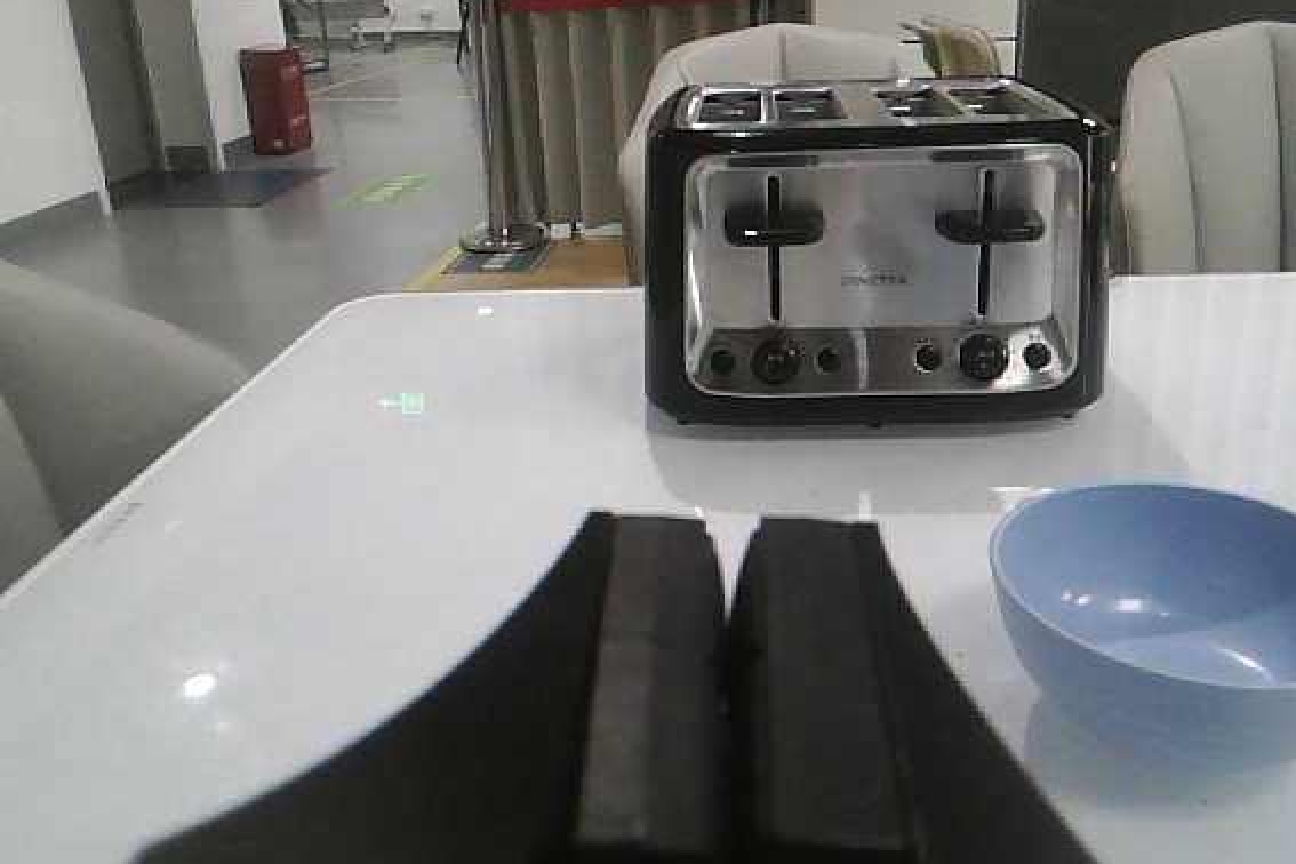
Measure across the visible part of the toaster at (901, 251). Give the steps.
Actual size ≈ 25.1 cm
Edges: (645, 251), (1102, 251)
Size in pixels = 1102 − 645 = 457 px
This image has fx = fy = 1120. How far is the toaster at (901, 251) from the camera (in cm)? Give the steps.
Depth = focal length × actual size ÷ size in pixels = 1120 × 25.1 ÷ 457 = 61.5 cm
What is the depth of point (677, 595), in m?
0.100
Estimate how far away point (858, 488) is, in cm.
58.3
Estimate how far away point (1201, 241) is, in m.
1.376
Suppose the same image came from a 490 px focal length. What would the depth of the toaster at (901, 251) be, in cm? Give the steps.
Depth = focal length × actual size ÷ size in pixels = 490 × 25.1 ÷ 457 = 26.9 cm
